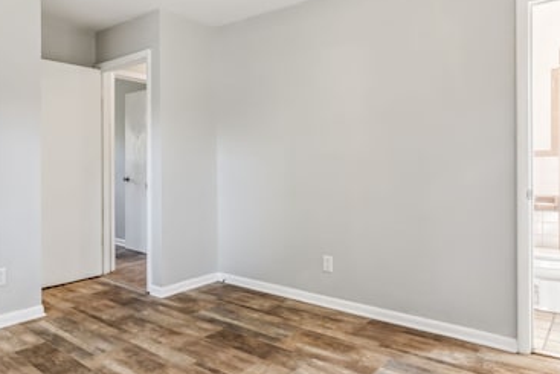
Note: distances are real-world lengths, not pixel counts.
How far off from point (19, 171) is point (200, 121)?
1.72 meters

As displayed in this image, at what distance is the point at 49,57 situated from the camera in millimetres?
3933

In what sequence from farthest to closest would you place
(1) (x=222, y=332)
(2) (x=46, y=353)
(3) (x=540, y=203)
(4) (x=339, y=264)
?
1. (3) (x=540, y=203)
2. (4) (x=339, y=264)
3. (1) (x=222, y=332)
4. (2) (x=46, y=353)

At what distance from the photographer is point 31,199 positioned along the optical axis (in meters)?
3.06

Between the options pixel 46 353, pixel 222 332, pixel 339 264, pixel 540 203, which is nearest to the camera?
pixel 46 353

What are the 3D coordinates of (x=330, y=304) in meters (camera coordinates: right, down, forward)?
(0.38, 0.94, 3.63)

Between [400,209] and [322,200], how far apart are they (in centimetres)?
64

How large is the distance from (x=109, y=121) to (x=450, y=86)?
315 centimetres

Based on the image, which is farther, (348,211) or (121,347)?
(348,211)

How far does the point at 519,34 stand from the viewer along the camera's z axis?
2.80 meters

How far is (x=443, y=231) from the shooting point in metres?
3.13

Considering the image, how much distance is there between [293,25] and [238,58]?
2.13ft

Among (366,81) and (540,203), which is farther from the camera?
(540,203)

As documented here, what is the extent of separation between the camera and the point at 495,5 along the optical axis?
2880mm

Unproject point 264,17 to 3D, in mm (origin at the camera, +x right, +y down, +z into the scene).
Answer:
(-152, -1553, 3913)

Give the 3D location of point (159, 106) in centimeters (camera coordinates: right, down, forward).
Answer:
(-109, -73, 376)

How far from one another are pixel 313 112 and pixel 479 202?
4.62ft

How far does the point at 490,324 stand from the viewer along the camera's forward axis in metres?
2.98

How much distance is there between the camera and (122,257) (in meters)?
5.20

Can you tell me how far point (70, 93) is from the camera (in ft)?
13.0

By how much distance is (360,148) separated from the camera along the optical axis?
345 centimetres

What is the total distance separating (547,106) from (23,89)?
4.64 m

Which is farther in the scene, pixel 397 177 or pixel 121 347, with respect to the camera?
pixel 397 177
